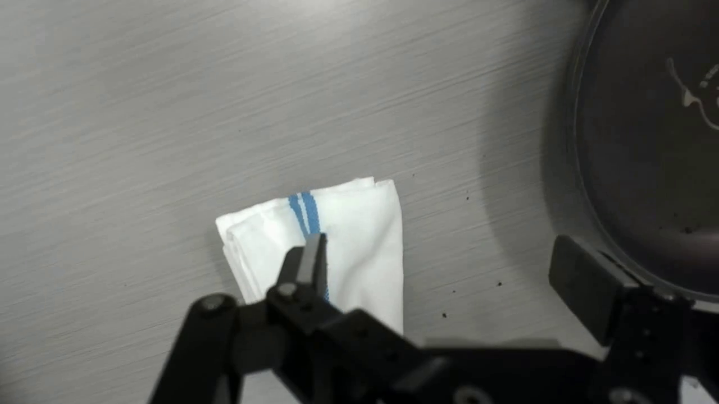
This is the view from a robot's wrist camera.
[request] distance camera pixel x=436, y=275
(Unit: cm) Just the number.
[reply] 36
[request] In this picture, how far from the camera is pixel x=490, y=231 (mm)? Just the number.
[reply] 353
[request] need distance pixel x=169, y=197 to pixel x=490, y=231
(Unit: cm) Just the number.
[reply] 27
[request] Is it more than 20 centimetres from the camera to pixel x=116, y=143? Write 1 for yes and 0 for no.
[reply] 1
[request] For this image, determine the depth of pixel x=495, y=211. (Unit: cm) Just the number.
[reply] 35
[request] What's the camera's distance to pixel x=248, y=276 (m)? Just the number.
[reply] 0.34
